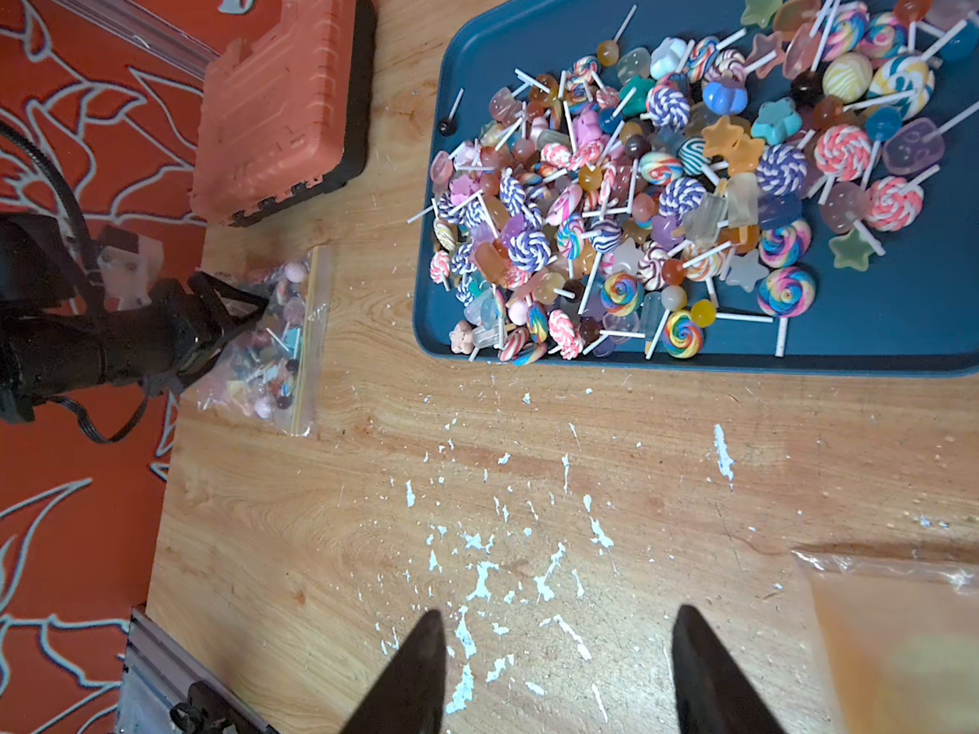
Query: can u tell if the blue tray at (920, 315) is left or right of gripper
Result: right
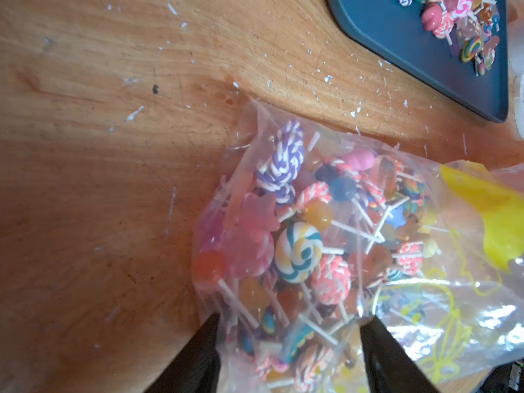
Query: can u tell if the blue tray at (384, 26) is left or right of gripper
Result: right
